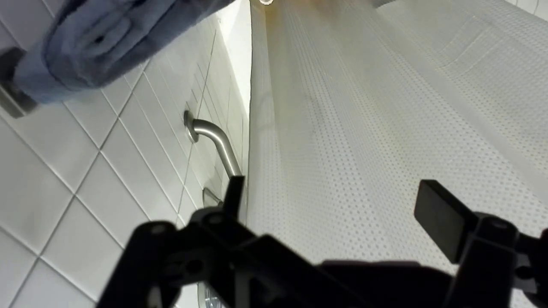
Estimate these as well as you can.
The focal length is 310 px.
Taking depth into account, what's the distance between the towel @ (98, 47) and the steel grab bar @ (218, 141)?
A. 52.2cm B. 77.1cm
A

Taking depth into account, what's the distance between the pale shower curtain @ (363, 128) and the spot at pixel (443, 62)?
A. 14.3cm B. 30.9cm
B

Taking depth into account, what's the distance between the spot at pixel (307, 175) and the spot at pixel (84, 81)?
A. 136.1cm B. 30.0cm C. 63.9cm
B

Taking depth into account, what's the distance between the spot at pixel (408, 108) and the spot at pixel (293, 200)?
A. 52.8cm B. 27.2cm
B

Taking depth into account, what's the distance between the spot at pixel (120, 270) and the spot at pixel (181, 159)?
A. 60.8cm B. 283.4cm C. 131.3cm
A

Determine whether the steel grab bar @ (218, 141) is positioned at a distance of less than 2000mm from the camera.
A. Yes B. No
A

